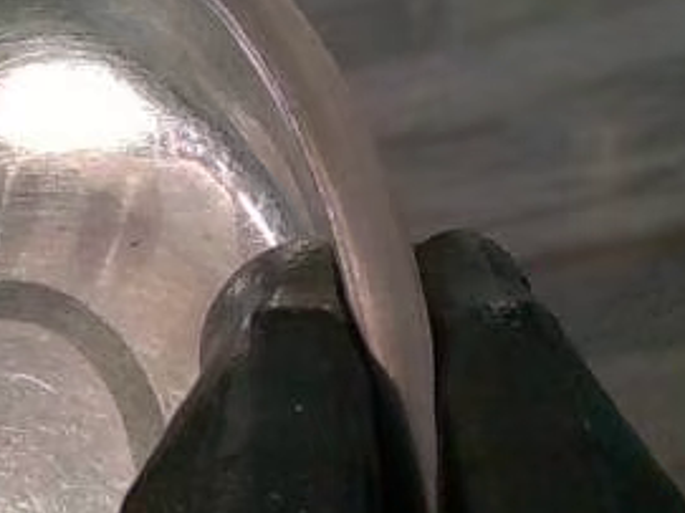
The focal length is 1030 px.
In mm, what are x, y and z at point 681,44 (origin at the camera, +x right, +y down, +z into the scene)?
(92, -58, 279)

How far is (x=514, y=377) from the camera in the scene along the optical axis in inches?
2.71

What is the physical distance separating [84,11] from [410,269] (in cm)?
7.0

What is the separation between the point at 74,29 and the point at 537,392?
0.290 feet

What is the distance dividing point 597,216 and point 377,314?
0.154 meters

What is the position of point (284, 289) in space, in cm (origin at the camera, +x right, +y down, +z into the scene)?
(-0.5, 0.2, 7.8)

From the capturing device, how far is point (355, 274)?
76mm

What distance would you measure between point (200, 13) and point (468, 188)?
14.4 cm

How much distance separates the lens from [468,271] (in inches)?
3.16

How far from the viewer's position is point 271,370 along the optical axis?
6.9 centimetres

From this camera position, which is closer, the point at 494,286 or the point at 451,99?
the point at 494,286

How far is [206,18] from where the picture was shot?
4.00 inches

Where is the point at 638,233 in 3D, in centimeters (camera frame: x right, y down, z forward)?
(6.0, -0.5, 21.1)

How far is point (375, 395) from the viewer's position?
71 mm

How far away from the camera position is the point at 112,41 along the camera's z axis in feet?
0.426

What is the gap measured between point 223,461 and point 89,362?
0.074 meters

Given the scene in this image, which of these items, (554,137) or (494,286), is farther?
(554,137)

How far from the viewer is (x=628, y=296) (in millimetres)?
194

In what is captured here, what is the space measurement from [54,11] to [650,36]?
0.200 metres

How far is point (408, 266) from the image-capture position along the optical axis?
77mm
